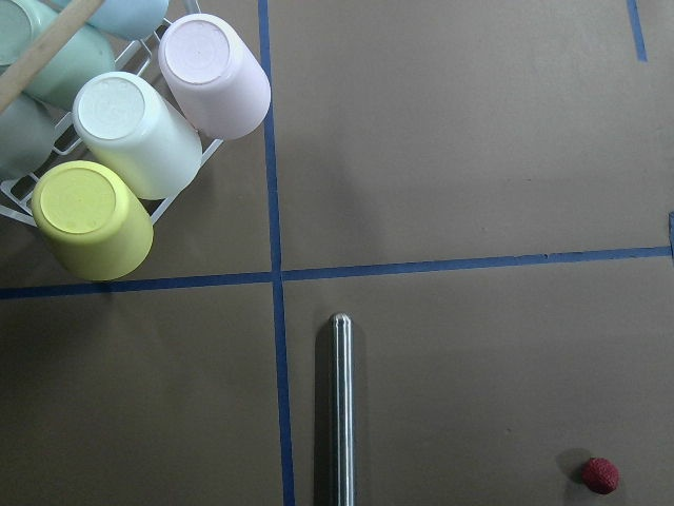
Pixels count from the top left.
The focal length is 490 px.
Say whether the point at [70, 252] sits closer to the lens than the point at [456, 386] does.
Yes.
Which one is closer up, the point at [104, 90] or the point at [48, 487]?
The point at [104, 90].
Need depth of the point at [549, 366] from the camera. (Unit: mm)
About 467 millimetres.
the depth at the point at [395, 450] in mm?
About 448 millimetres.
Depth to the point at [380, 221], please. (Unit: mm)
About 480 millimetres.
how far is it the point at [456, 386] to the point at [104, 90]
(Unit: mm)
About 378 millimetres.
